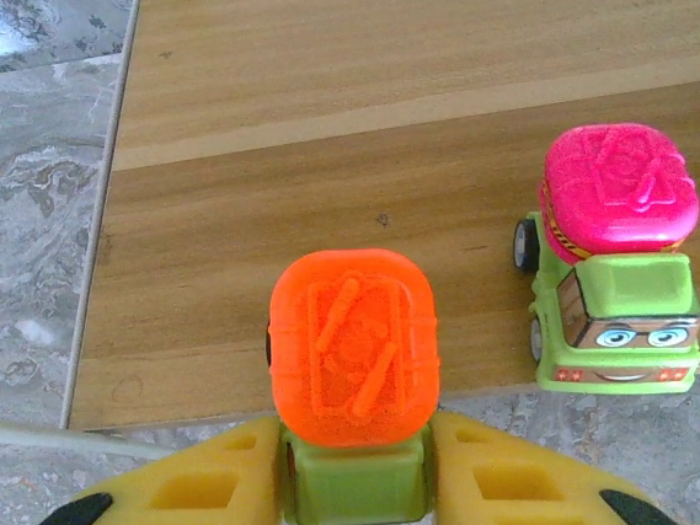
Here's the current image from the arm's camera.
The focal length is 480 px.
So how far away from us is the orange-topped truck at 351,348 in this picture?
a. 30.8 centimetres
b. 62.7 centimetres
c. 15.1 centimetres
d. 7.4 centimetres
d
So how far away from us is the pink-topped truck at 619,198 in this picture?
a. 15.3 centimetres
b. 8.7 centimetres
b
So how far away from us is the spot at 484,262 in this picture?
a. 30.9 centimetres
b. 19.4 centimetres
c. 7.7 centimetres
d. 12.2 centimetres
d
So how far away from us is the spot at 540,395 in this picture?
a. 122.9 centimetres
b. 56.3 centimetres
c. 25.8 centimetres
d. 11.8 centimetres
c
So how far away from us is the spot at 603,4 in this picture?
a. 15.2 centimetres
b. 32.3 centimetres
a
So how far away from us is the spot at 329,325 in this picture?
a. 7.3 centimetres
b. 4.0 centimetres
a
